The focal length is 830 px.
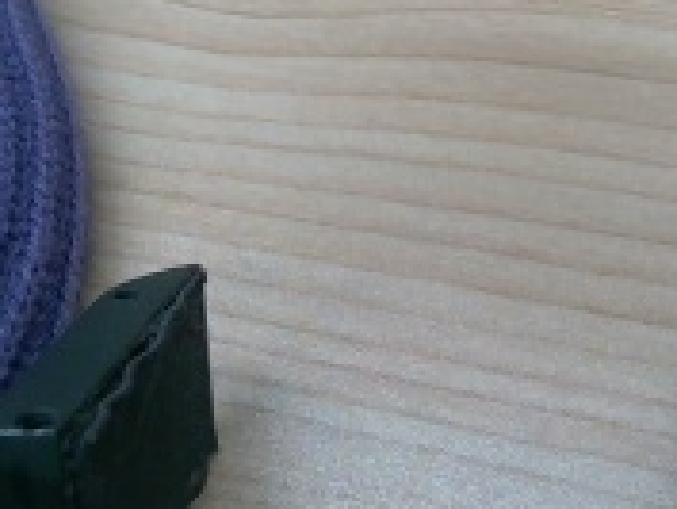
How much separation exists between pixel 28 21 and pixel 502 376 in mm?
91

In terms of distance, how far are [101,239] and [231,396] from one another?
32 millimetres

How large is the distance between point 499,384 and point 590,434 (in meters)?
0.013

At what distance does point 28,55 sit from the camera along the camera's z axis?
0.131 m

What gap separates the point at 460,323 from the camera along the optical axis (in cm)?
11.1

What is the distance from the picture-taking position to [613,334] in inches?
4.28

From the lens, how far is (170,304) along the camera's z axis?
0.083m

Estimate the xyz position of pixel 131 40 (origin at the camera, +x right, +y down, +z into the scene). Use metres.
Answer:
(-0.034, -0.036, 0.144)

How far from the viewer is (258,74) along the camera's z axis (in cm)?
13.7

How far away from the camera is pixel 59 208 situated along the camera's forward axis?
0.393 ft

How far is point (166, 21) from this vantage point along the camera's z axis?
14.5 centimetres

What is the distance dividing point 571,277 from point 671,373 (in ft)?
0.061

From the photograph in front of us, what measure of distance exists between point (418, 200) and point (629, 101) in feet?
0.125

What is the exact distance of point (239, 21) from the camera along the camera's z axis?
0.144m

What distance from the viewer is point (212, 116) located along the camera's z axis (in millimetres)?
133

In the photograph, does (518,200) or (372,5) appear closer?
(518,200)

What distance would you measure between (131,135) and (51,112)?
0.040 ft

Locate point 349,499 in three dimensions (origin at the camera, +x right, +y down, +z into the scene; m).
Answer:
(0.002, 0.030, 0.100)

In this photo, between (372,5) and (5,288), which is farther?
(372,5)

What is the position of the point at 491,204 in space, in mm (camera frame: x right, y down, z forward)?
(23, -7, 121)

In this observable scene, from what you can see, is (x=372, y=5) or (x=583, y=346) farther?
(x=372, y=5)

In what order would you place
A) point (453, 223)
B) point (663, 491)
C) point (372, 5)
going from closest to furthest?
point (663, 491), point (453, 223), point (372, 5)

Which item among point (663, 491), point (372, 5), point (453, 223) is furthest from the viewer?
point (372, 5)
